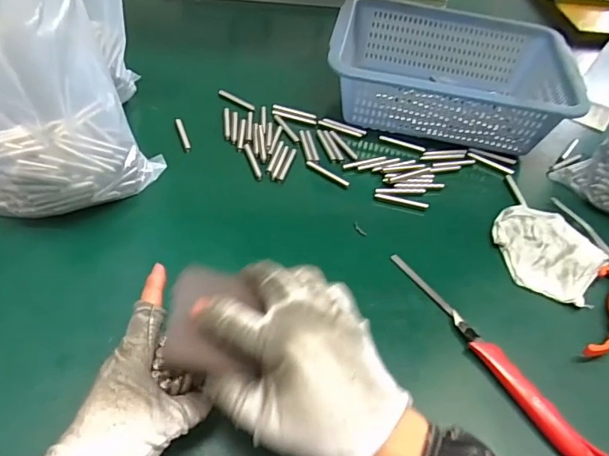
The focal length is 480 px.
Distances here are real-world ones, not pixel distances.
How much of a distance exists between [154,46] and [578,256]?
65.2cm

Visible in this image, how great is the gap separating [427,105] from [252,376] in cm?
49.8

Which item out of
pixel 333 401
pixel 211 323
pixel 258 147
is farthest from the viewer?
pixel 258 147

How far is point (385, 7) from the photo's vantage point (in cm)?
69.8

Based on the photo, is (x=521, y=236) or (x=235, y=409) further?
(x=521, y=236)

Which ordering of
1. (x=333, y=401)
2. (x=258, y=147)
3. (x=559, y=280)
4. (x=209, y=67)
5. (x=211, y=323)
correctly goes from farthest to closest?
(x=209, y=67) → (x=258, y=147) → (x=559, y=280) → (x=211, y=323) → (x=333, y=401)

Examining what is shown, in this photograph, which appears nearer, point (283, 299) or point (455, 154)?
point (283, 299)

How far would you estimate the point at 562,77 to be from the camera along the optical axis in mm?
592

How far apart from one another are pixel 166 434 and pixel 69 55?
0.283 meters

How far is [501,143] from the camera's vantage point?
605 mm

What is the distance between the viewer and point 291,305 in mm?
295

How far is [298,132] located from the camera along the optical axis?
600 mm

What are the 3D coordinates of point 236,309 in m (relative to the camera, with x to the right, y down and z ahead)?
(-0.042, 0.051, 0.295)

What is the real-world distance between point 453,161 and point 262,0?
51.0 cm

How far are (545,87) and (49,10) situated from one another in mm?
591

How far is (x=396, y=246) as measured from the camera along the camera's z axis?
489mm

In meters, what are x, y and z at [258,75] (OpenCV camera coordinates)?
(-0.068, -0.227, 0.703)

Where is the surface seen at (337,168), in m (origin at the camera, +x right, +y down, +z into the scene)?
(0.039, -0.070, 0.562)

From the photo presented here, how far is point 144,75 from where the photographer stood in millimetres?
660

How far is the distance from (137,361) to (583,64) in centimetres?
98.4

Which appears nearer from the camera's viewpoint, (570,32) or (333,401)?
(333,401)

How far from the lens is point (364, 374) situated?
10.91 inches

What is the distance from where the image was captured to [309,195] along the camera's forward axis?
52.4 cm
